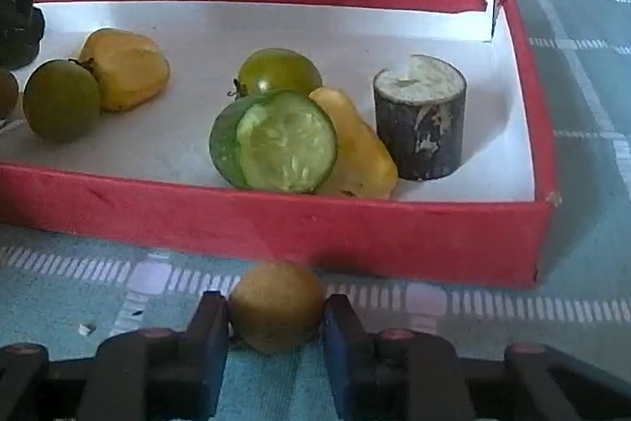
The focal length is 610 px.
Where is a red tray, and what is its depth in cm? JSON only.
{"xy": [484, 244], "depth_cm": 16.8}
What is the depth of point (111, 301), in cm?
18.7
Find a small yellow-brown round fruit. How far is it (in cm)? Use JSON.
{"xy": [276, 302], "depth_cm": 13.8}
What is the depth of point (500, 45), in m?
0.29
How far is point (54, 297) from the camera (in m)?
0.19
